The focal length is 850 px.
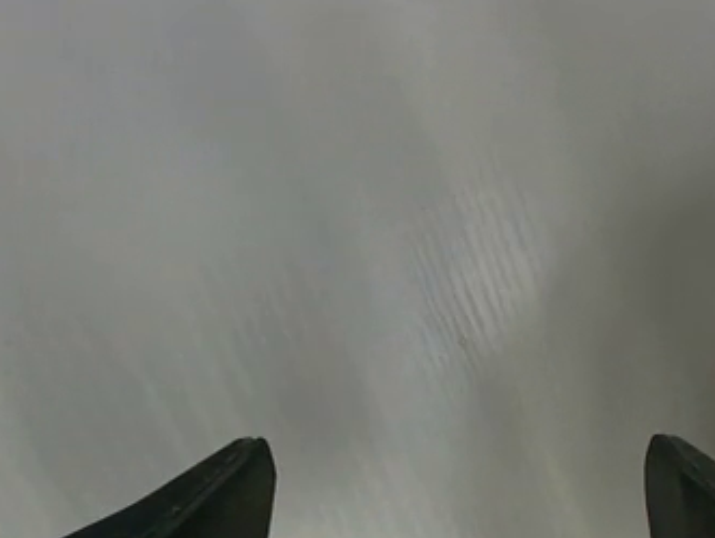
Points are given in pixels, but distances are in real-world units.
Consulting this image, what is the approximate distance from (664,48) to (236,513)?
7.30 inches

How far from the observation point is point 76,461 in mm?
207

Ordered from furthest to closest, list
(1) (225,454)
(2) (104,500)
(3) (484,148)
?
(3) (484,148)
(2) (104,500)
(1) (225,454)

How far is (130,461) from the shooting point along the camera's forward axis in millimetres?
209

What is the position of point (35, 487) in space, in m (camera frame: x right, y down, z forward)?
(-0.076, 0.052, 0.205)

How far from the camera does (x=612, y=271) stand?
235mm

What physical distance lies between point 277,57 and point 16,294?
8.5 centimetres

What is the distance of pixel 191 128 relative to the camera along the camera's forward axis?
215 millimetres

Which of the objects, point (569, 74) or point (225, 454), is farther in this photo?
point (569, 74)

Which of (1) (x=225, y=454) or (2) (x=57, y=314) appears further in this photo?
(2) (x=57, y=314)

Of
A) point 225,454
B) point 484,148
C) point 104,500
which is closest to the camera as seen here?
point 225,454

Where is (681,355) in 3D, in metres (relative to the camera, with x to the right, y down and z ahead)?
(0.095, 0.025, 0.238)

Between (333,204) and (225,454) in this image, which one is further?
(333,204)

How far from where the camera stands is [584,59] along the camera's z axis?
23.5cm

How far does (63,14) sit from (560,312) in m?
0.145

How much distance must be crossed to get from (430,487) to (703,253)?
10.5cm

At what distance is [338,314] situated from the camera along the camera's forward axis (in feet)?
0.722

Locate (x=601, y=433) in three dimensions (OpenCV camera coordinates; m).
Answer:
(0.070, 0.047, 0.232)

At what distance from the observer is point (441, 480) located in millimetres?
223

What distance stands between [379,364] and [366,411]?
0.51 inches

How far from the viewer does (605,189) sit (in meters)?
0.235

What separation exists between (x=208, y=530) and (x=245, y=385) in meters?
0.103

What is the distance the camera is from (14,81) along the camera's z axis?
8.21 inches
